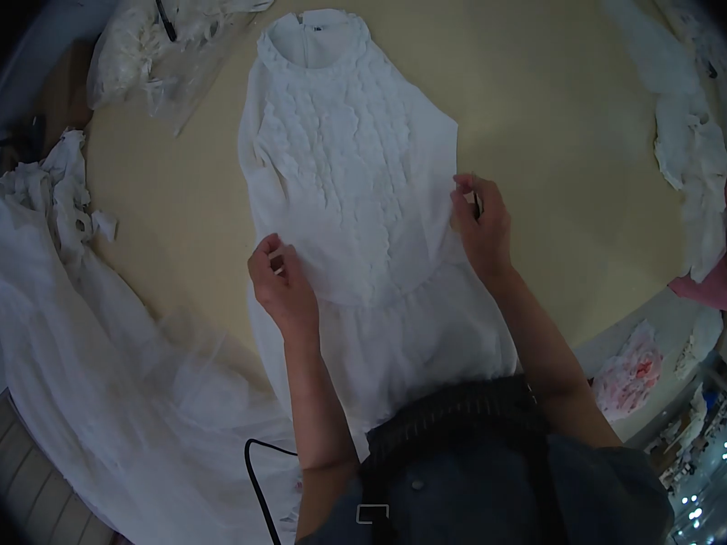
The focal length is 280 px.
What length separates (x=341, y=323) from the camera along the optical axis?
0.431 meters

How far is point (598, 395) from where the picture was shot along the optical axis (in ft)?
4.172

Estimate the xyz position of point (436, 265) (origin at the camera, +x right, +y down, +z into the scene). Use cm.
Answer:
(11.0, -1.0, 41.2)

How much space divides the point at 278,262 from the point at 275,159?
14.7cm

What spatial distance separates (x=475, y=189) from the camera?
32.8 cm

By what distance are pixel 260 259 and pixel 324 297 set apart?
0.400 feet

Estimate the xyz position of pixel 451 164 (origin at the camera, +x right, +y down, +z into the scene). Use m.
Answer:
(0.125, -0.157, 0.368)

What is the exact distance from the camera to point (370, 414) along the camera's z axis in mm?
464

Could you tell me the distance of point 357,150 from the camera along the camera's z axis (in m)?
0.376

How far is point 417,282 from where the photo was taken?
41.8 cm

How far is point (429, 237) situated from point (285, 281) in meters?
0.213

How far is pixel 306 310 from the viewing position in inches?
13.05

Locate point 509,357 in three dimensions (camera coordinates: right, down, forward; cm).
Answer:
(27.2, 15.8, 45.3)

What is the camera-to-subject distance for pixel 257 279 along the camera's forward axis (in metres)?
0.335

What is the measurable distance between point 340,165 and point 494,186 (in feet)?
0.709

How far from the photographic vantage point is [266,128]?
348mm

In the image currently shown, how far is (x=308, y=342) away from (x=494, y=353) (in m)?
0.321
